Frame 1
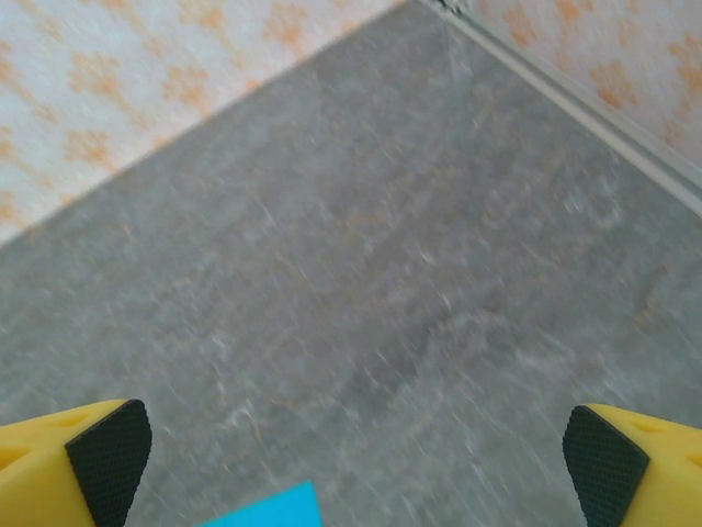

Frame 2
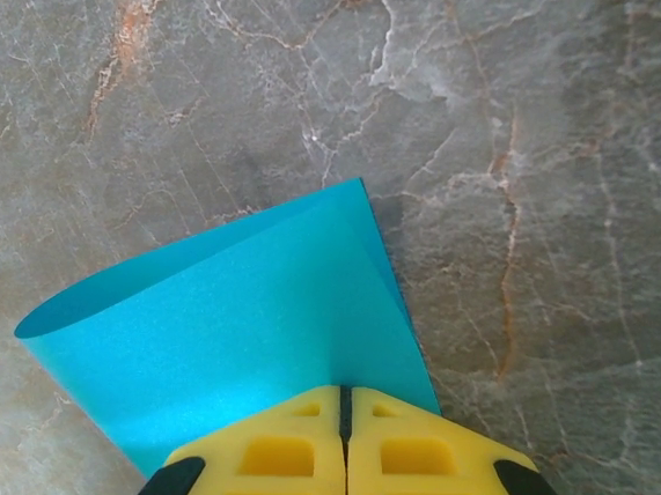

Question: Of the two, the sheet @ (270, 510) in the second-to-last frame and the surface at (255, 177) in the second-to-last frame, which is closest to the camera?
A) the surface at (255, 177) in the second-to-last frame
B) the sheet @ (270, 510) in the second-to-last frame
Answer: B

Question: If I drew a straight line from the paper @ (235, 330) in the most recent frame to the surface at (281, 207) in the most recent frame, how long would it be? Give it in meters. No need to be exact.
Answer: 0.03 m.

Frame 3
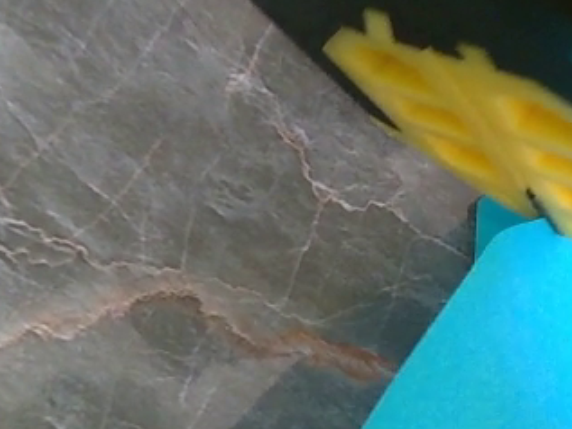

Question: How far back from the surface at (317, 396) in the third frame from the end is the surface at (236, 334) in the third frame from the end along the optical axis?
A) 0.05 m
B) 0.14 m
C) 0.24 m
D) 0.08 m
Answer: A

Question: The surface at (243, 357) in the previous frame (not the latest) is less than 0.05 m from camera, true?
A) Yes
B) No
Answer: B

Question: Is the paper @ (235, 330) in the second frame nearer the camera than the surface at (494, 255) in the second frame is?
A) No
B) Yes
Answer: A

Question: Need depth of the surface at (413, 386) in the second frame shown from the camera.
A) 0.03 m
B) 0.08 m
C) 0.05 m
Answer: B

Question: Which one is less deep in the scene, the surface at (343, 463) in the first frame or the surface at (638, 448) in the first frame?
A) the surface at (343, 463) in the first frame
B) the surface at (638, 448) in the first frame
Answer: B

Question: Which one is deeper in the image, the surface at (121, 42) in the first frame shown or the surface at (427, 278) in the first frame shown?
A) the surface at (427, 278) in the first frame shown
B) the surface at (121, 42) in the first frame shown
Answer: B

